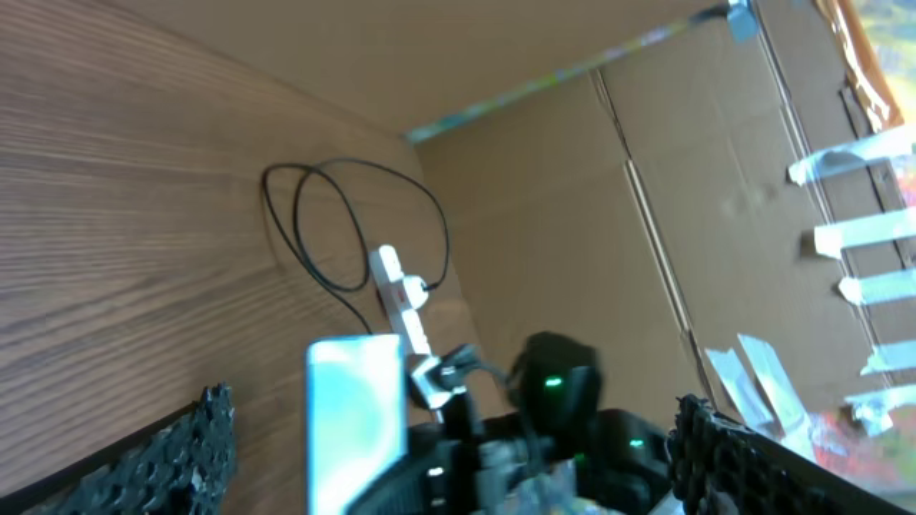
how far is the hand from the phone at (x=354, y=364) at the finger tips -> about 9.9in
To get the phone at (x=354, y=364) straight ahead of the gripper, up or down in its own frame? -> down
